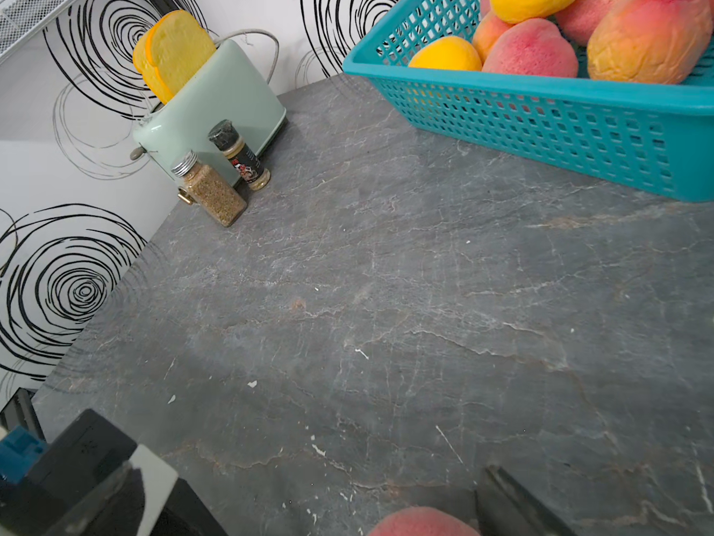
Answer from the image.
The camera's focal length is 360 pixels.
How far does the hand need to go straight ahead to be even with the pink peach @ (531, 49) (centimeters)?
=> 25.3 centimeters
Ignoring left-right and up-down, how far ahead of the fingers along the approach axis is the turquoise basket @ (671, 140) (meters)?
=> 0.126 meters
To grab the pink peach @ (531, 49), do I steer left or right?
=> right
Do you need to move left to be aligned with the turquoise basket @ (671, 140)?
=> nope
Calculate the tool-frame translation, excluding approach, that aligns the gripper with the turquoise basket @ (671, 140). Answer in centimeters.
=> right: 18.5 centimeters, then up: 4.5 centimeters
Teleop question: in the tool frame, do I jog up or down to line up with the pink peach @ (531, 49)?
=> up
